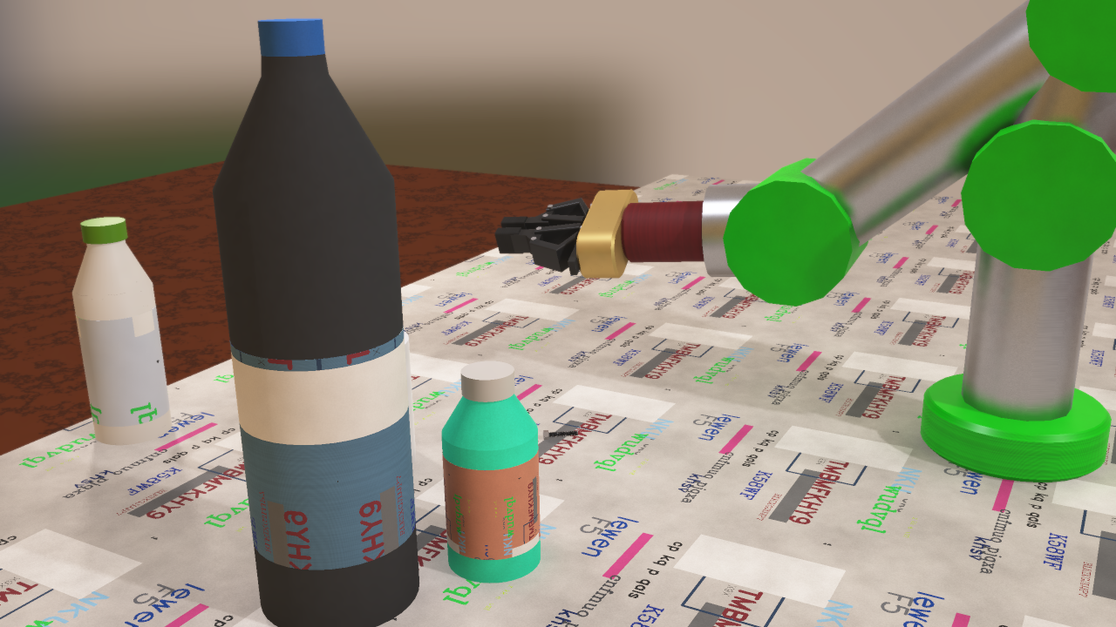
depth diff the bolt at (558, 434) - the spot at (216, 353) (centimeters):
-239.6
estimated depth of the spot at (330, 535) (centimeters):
54.2
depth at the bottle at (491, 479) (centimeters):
58.6
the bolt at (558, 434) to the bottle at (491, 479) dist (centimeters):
20.8
